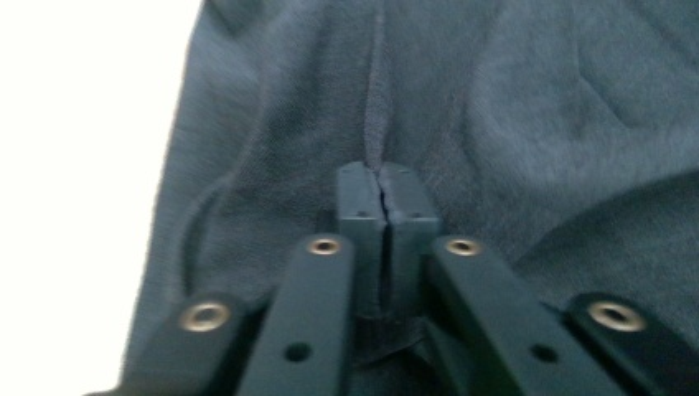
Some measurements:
Comparing the spot at pixel <683, 240> and the spot at pixel <167, 106>, the smaller distance from the camera belongs to the spot at pixel <683, 240>.
distance from the spot at pixel <302, 25> to the spot at pixel <42, 254> is roughly 12.7 cm
The spot at pixel <103, 266> lies at roughly 12.5 cm from the camera.
The estimated depth of the spot at pixel <42, 254> from the camera is 12.5 cm.
The picture puts the spot at pixel <693, 197> at a depth of 11.5 cm.
